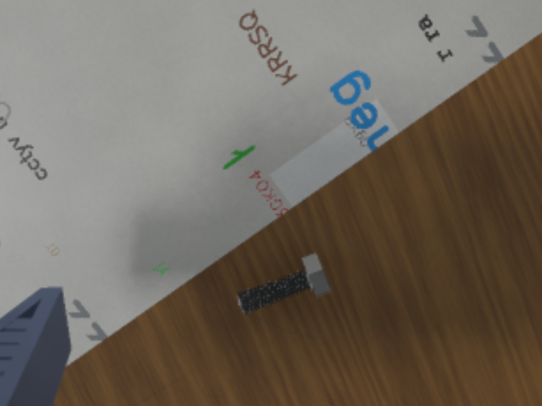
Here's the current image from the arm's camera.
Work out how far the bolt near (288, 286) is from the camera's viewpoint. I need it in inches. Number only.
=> 6.5
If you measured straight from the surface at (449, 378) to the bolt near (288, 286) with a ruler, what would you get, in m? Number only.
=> 0.051
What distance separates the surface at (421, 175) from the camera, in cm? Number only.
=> 16.8
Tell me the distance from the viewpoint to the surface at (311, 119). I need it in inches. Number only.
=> 6.4
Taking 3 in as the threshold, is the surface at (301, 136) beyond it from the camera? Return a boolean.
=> true
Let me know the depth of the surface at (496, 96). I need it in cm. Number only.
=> 16.5
